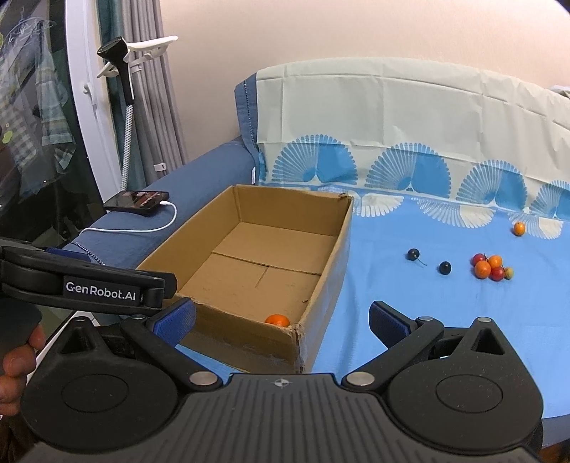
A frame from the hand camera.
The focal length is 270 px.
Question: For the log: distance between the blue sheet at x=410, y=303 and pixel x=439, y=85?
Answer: About 63.4 centimeters

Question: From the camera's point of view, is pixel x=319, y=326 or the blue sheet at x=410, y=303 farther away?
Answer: The blue sheet at x=410, y=303

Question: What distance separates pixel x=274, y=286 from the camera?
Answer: About 48.1 centimeters

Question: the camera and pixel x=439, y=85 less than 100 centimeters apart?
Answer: Yes

